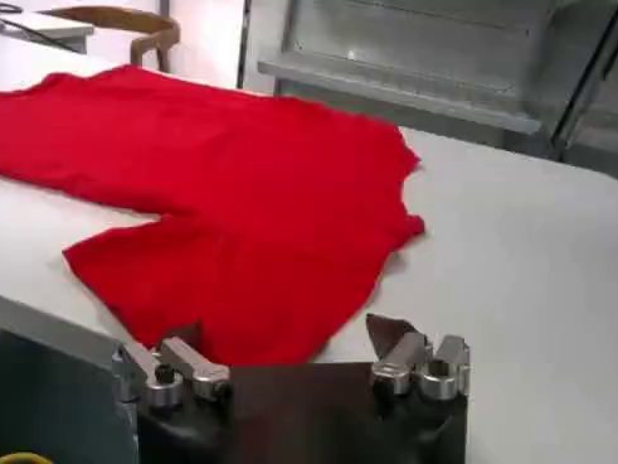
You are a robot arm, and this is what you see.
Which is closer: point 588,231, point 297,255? Point 297,255.
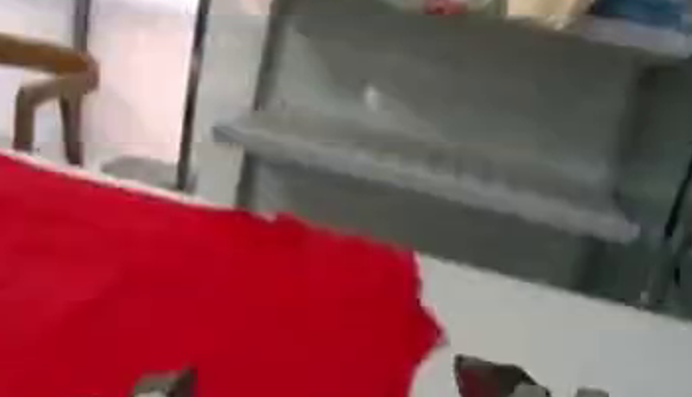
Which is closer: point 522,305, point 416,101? Point 522,305.
